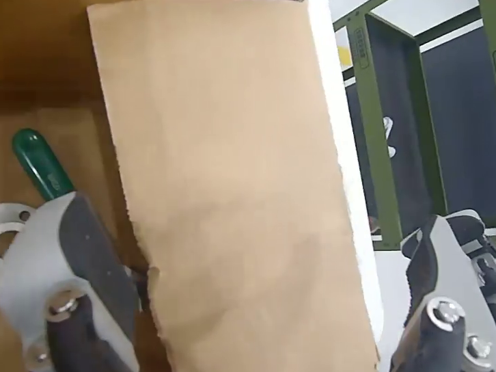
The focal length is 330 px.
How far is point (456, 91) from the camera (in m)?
1.21
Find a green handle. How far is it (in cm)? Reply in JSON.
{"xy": [40, 171], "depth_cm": 21.7}
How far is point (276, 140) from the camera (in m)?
0.18
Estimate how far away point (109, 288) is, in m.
0.09
